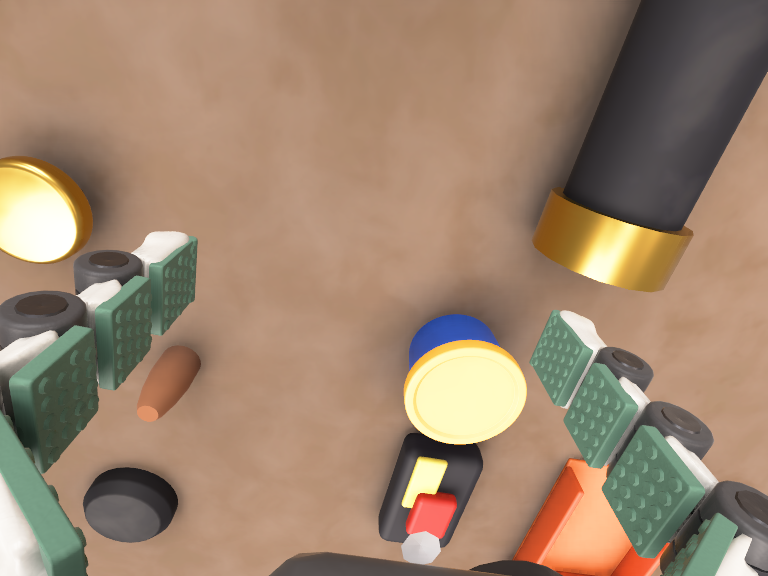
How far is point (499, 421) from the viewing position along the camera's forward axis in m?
0.275

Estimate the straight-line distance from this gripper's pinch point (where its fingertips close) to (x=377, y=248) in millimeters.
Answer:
129

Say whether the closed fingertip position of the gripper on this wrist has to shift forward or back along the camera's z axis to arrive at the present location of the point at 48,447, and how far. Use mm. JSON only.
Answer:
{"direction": "back", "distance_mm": 67}

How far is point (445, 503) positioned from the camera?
323mm

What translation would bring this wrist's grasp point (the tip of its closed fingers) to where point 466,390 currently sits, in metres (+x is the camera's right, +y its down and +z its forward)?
(0.051, 0.055, 0.114)

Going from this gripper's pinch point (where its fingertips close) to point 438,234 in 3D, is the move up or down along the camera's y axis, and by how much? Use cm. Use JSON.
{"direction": "up", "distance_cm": 3.8}

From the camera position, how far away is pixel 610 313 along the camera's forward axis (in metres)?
0.300

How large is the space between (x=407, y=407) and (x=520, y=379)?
0.222 feet

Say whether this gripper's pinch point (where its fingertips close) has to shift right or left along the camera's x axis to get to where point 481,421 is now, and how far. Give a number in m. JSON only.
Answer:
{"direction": "right", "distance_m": 0.062}

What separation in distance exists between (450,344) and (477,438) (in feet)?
0.225

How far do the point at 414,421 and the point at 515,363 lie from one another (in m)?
0.070

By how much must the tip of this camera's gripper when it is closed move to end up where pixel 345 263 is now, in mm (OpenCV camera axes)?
(-21, -20, 130)

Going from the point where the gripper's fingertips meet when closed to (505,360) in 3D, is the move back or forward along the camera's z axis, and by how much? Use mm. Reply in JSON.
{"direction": "forward", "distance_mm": 103}

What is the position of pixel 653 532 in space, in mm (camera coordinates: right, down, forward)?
(56, 51, 94)

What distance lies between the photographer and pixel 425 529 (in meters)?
0.333

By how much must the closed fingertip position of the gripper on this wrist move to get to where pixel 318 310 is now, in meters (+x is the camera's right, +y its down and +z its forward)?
(-0.040, 0.010, 0.144)

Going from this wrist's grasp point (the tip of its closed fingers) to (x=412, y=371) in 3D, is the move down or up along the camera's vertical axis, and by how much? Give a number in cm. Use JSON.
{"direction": "down", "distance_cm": 4.3}

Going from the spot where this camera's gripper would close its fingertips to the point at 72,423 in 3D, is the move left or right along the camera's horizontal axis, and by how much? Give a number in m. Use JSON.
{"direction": "left", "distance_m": 0.059}

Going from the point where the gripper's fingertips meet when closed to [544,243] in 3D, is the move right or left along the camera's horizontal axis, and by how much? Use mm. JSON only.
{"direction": "right", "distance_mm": 88}

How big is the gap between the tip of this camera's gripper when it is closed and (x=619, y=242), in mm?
130
